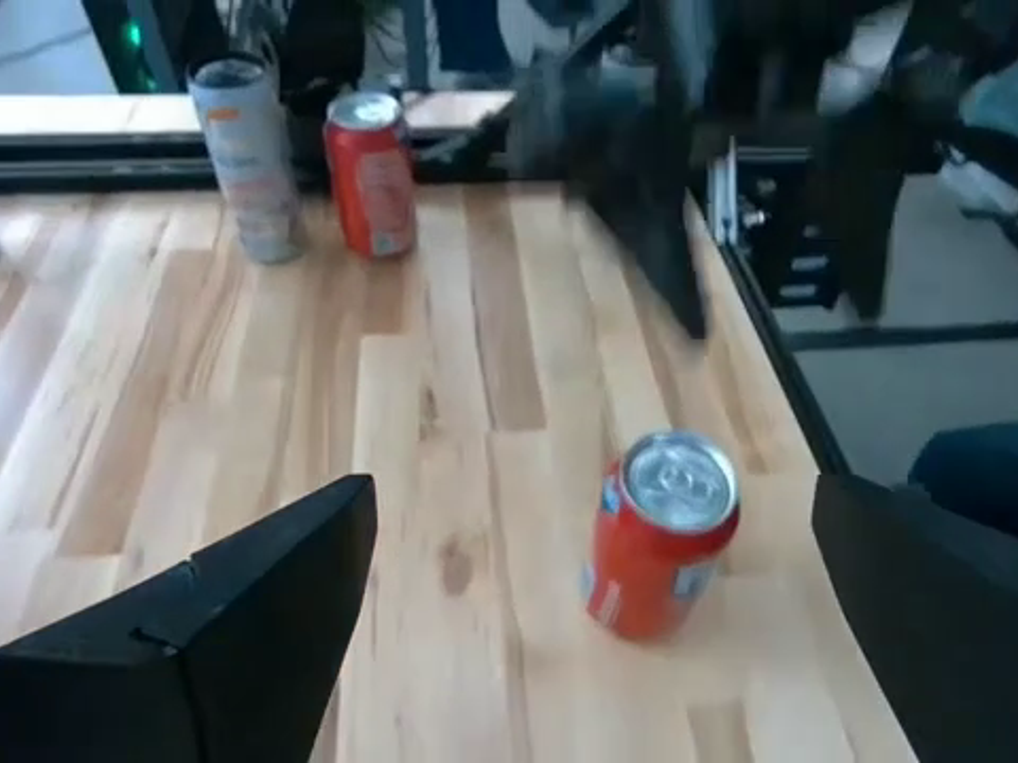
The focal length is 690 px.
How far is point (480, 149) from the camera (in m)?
0.654
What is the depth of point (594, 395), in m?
0.504
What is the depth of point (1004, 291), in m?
1.998
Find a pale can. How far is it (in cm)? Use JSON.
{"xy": [234, 92], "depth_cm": 47.5}
